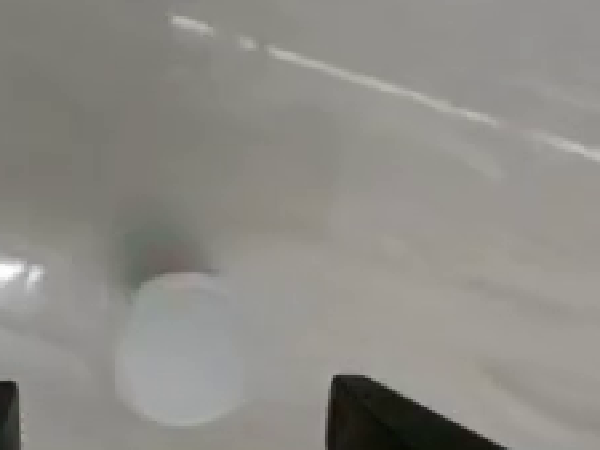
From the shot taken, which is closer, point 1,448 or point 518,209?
point 1,448

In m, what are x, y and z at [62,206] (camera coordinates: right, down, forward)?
(-0.055, -0.005, 0.196)

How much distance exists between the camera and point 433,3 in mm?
205

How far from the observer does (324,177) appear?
207 mm

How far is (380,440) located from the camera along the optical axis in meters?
0.09

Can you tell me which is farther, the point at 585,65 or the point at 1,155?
the point at 585,65

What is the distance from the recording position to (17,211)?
194 millimetres

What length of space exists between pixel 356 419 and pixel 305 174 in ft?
0.36

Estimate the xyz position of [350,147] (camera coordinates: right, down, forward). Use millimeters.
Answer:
(10, -18, 207)

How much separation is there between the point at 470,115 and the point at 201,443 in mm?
100

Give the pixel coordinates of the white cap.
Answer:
(182,347)

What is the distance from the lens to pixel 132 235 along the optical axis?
20.0cm

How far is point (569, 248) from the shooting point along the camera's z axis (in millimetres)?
222

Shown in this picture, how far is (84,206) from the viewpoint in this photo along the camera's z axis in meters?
0.20

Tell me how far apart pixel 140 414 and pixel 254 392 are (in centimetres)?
2.9

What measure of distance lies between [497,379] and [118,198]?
0.10m

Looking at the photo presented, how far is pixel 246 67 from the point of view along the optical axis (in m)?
0.20
